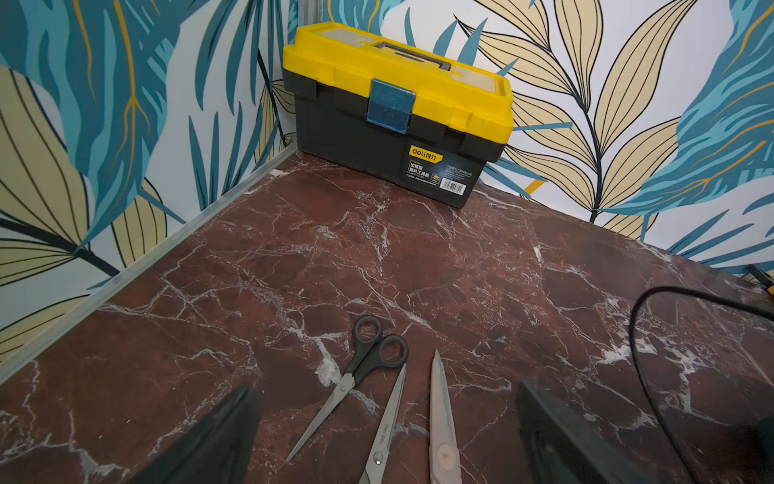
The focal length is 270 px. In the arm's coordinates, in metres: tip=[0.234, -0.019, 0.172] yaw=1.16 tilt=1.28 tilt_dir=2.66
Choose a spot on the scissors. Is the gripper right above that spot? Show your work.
Scissors: at (369, 358)
Going straight down, the gripper lands at: (332, 474)
Gap right in the image ≈ 0.024 m
Gap up in the image ≈ 0.083 m
Image right, in the arm's axes = (cos(yaw), sin(yaw)) = (cos(1.16), sin(1.16)) = (0.399, 0.917)
Image up, in the arm's axes = (-sin(yaw), cos(yaw)) = (-0.917, 0.399)
Move = gap right * image right + gap up * image up = 0.024 * (0.399, 0.917) + 0.083 * (-0.917, 0.399) = (-0.067, 0.055) m
Target = tip + move = (0.234, -0.019) + (-0.067, 0.055) = (0.167, 0.036) m
Distance to move = sqrt((-0.067)^2 + 0.055^2) = 0.087 m
Lined up (within 0.02 m)? 0.087 >= 0.02, so no
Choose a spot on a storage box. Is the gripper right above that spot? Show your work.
Storage box: at (401, 113)
Going straight down, the gripper lands at: (332, 474)
Gap right in the image ≈ 0.034 m
Gap up in the image ≈ 0.378 m
Image right, in the arm's axes = (cos(yaw), sin(yaw)) = (cos(1.16), sin(1.16)) = (0.399, 0.917)
Image up, in the arm's axes = (-sin(yaw), cos(yaw)) = (-0.917, 0.399)
Move = gap right * image right + gap up * image up = 0.034 * (0.399, 0.917) + 0.378 * (-0.917, 0.399) = (-0.333, 0.182) m
Target = tip + move = (0.234, -0.019) + (-0.333, 0.182) = (-0.099, 0.163) m
Distance to move = sqrt((-0.333)^2 + 0.182^2) = 0.379 m
Lined up (within 0.02 m)? 0.379 >= 0.02, so no
